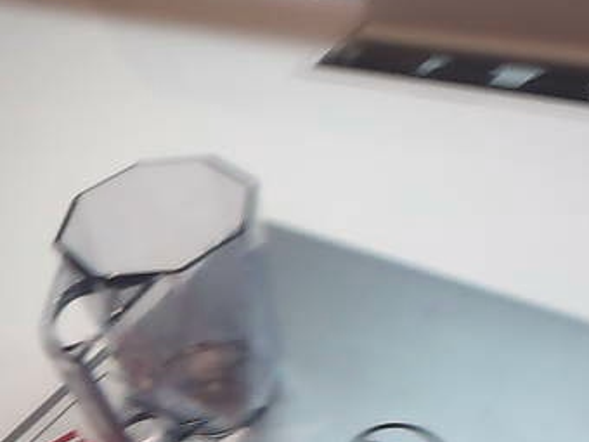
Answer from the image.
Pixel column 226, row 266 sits 287 millimetres from the camera.
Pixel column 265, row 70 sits 695 millimetres from the camera.
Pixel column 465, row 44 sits 681 millimetres from the camera.
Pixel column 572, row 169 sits 513 millimetres from the camera.
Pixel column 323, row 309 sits 403 millimetres from the camera.
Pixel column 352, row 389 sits 356 millimetres from the camera.
